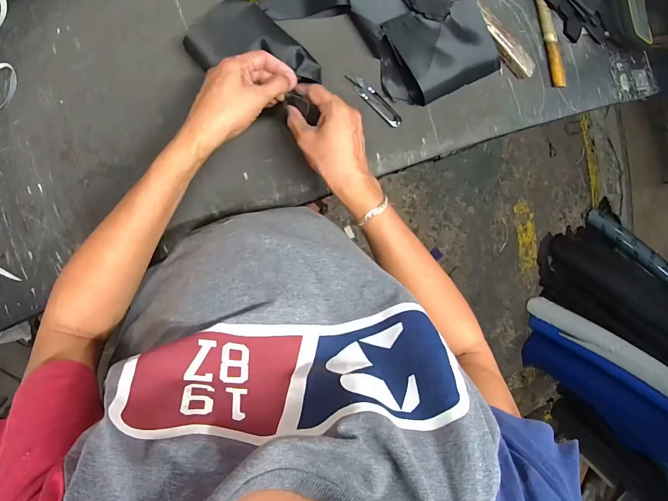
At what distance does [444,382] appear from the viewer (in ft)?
0.783

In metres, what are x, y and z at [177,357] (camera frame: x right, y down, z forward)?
(-0.110, 0.077, 0.246)

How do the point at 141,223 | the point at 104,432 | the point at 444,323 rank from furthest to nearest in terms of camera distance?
the point at 444,323 > the point at 141,223 > the point at 104,432

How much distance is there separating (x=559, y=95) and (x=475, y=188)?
99.8cm

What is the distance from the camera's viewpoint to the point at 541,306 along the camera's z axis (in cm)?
184.0

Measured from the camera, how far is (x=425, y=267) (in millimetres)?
410

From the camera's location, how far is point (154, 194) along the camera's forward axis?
1.054ft

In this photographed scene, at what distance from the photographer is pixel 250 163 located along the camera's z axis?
0.488 m

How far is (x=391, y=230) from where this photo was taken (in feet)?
1.344

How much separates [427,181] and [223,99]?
1318 mm

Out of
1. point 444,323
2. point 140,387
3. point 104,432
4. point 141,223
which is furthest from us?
point 444,323

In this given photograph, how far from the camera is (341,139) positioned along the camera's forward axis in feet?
1.328

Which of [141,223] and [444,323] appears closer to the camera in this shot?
[141,223]

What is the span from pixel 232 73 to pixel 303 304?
238mm

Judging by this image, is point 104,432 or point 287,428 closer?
point 104,432

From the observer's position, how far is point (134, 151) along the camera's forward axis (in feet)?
1.444

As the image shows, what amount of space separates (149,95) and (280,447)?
0.452 m

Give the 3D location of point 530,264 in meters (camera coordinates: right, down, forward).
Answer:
(1.064, 0.065, 1.847)

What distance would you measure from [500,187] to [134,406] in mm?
1785

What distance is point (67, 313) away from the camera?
27.7cm

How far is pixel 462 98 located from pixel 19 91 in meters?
0.677

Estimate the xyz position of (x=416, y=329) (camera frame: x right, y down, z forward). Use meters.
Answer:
(0.064, 0.059, 0.281)
